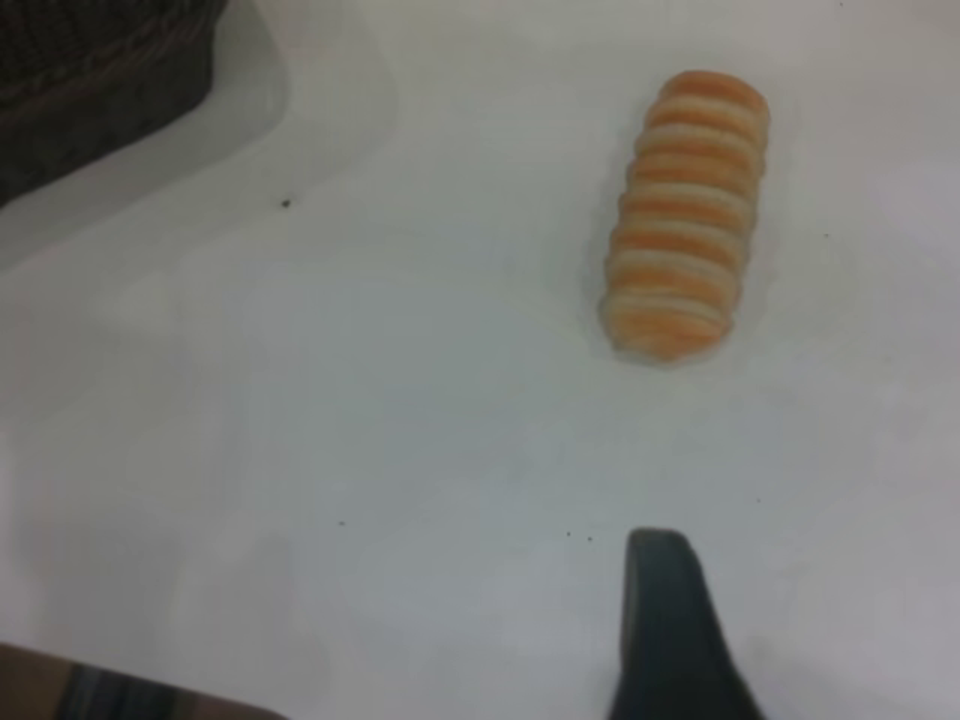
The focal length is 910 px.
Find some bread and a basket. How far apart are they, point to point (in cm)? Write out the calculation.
Bread: pixel (687, 210), depth ~ 41.2 cm
Basket: pixel (90, 74), depth ~ 43.2 cm
Gap in the image plane ~ 28.4 cm
Depth gap = 43.2 - 41.2 = 2.0 cm
Straight-line distance = sqrt(gap in the image plane**2 + depth gap**2) = sqrt(28.4**2 + 2.0**2) = 28.5 cm
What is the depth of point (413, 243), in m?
0.467
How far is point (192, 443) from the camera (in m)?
0.446
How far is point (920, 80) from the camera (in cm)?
46.6
